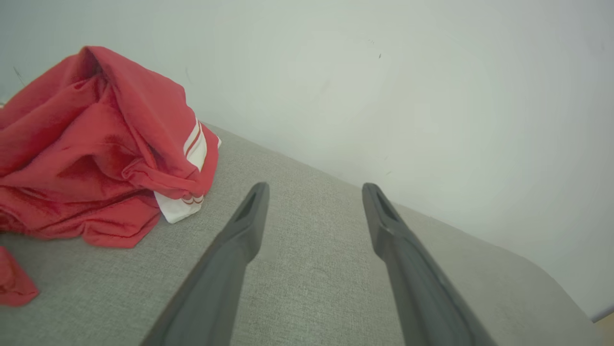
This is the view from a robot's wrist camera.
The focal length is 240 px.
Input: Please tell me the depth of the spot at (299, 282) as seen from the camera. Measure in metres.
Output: 0.234 meters
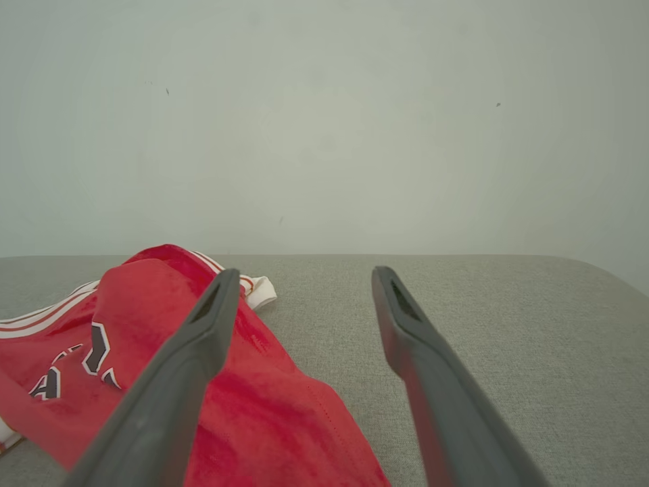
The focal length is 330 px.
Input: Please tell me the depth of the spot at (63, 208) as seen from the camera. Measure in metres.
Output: 0.689 meters
